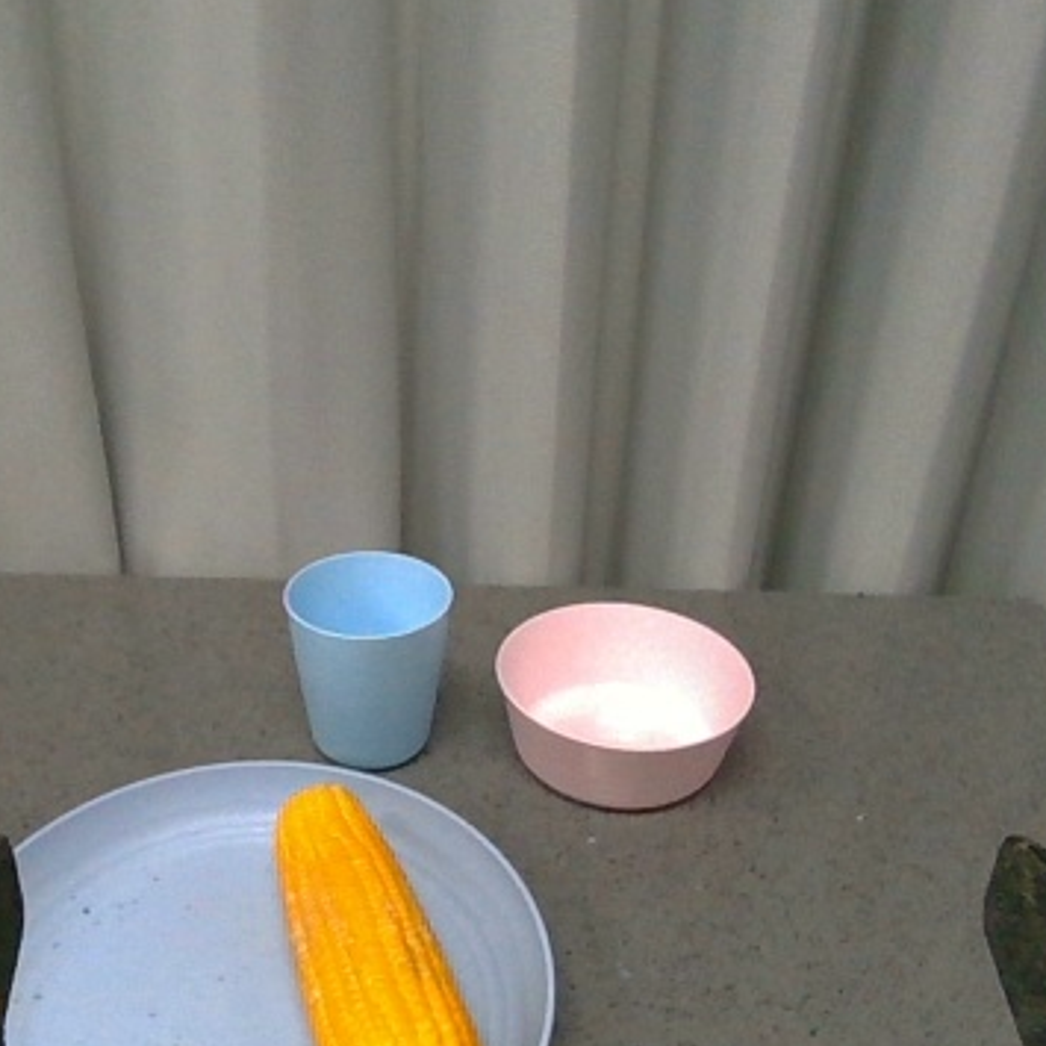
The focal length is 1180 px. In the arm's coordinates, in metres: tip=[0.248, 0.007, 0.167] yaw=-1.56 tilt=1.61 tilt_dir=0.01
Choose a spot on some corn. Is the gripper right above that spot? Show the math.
Corn: pixel (375, 964)
Going straight down, the gripper lands: below the image
Gap right in the image ≈ -0.018 m
Gap up in the image ≈ 0.212 m
Image right, in the arm's axes = (cos(yaw), sin(yaw)) = (cos(-1.56), sin(-1.56)) = (0.011, -1.000)
Image up, in the arm's axes = (-sin(yaw), cos(yaw)) = (1.000, 0.011)
Move = gap right × image right + gap up × image up = -0.018 × (0.011, -1.000) + 0.212 × (1.000, 0.011) = (0.212, 0.020) m
Goal = tip + move = (0.248, 0.007) + (0.212, 0.020) = (0.460, 0.027) m
Length of the move = √(0.212² + 0.020²) = 0.213 m
Lined up (within 0.02 m)? 0.213 ≥ 0.02, so no
